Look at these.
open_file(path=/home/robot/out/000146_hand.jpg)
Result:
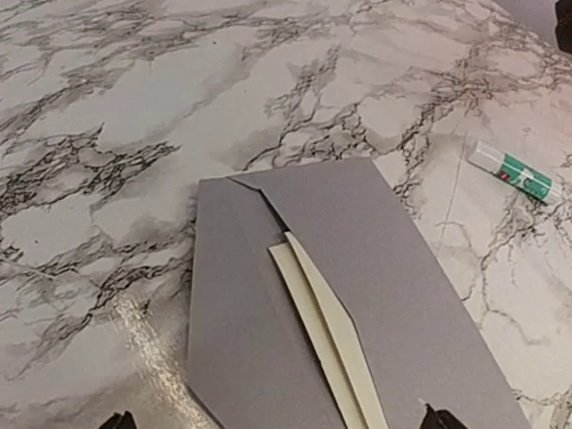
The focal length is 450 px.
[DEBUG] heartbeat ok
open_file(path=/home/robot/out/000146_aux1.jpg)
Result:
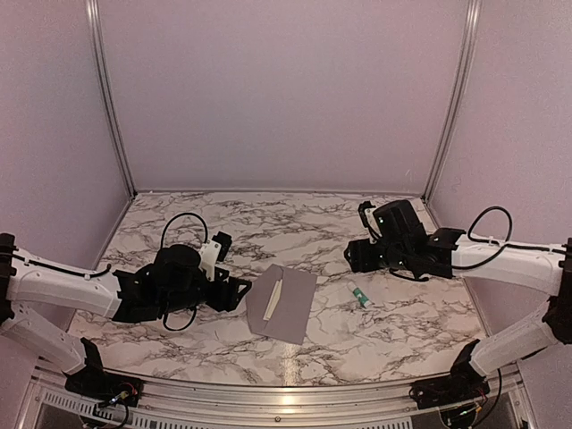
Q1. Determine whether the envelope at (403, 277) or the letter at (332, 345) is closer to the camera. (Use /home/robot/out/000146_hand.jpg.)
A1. letter

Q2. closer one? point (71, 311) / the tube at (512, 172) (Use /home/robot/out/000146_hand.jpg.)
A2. point (71, 311)

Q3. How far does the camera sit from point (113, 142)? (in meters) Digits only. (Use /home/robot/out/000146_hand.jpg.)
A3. 0.281

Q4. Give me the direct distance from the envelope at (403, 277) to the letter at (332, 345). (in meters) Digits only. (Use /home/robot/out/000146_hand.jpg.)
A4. 0.068

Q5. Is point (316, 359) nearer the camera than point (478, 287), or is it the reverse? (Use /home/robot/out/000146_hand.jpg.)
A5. point (316, 359)

